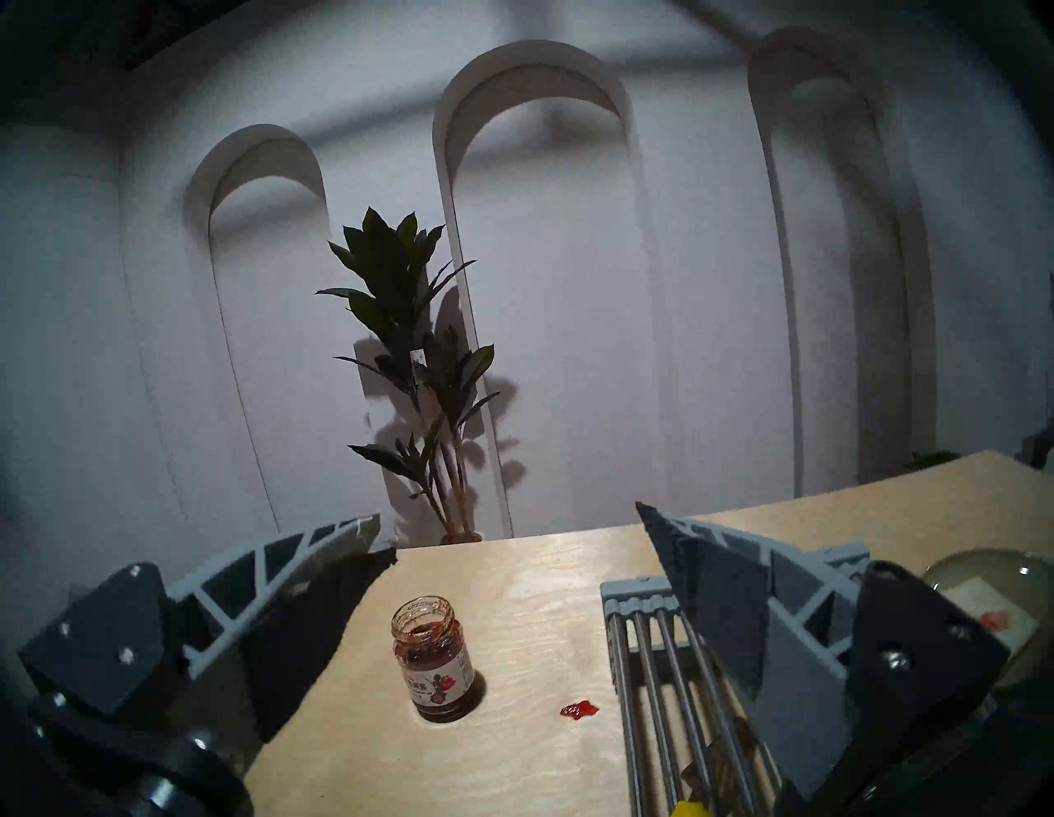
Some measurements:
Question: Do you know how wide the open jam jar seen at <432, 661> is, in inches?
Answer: The breadth of the open jam jar seen at <432, 661> is about 2.1 inches.

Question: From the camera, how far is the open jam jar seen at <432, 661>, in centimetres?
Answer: The open jam jar seen at <432, 661> sits 28.3 centimetres from the camera.

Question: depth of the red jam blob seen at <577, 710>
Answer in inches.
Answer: The red jam blob seen at <577, 710> has a depth from the camera of 11.4 inches.

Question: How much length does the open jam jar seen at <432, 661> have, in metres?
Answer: Taking its longest dimension, the open jam jar seen at <432, 661> measures about 0.100 metres.

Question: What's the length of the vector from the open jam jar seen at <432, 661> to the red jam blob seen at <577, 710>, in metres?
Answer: The distance from the open jam jar seen at <432, 661> to the red jam blob seen at <577, 710> is 0.121 metres.

